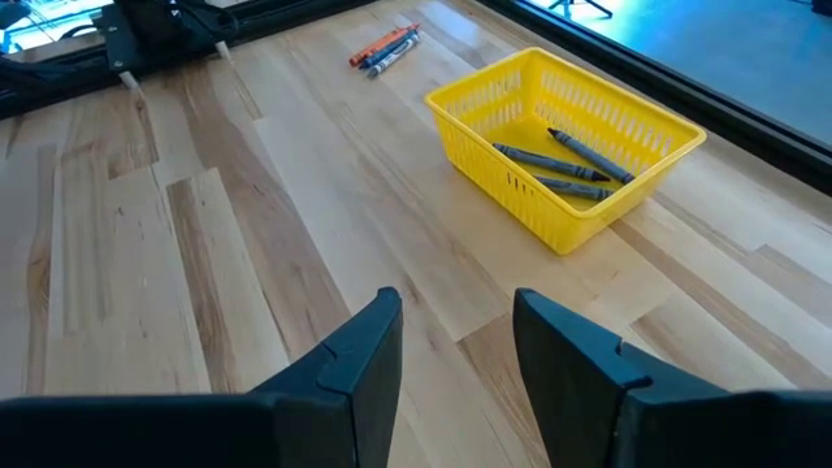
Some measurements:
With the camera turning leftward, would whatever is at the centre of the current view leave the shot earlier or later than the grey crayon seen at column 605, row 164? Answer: later
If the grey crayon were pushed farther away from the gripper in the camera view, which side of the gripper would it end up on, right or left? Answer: right
